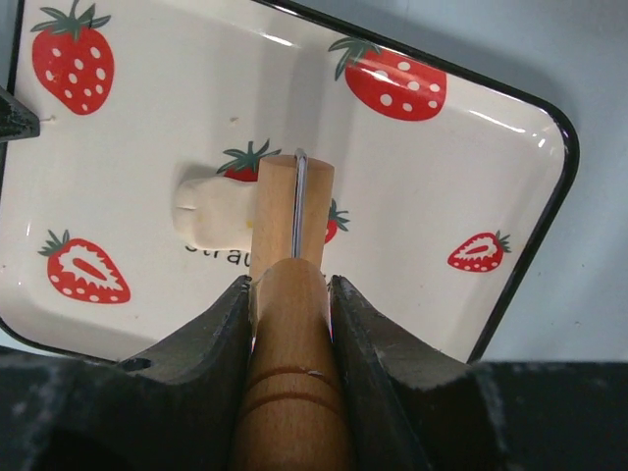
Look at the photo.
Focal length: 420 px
(1) i need the depth for the point seen at x=292, y=221
Solution: 21.3 cm
(2) Tell me the distance from the viewpoint to the spot at pixel x=26, y=215.
Solution: 27.3 cm
(3) camera to the strawberry-print tray seen at x=425, y=196 distance pls
Solution: 29.6 cm
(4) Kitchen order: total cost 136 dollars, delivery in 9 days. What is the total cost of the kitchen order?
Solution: The total cost of the kitchen order is 136 dollars.
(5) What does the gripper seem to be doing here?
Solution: It seems to be picking up or placing a wooden-looking object over a tray.
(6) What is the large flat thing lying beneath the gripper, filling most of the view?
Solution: A white tray with a dark rim
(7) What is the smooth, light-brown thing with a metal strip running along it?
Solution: A wooden-looking cylindrical object
